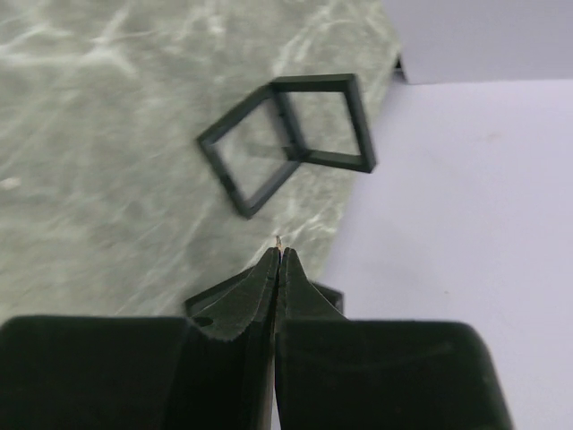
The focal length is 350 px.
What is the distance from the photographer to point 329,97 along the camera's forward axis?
1.011ft

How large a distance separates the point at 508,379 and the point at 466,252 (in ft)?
0.355

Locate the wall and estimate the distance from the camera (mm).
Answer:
[466,224], 334 mm

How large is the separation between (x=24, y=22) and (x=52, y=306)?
13.1cm

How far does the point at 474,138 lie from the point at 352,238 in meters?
0.163

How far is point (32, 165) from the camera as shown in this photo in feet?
0.520

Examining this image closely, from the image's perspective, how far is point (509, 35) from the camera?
12.38 inches

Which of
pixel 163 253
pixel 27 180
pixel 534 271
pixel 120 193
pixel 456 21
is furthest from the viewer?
pixel 456 21

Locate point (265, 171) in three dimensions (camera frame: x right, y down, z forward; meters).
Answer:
(-0.021, -0.032, 0.268)

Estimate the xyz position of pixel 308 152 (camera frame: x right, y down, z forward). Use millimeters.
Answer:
(12, -48, 280)

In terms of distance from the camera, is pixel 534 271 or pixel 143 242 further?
pixel 534 271

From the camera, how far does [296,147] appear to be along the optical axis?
277mm

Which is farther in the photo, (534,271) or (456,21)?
(456,21)

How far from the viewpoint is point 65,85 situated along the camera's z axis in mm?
162

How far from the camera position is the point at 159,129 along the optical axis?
7.88 inches

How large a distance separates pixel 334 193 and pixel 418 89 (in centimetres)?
17.9

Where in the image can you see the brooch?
[280,240]

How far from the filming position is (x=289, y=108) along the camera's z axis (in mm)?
257

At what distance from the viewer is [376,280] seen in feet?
1.206
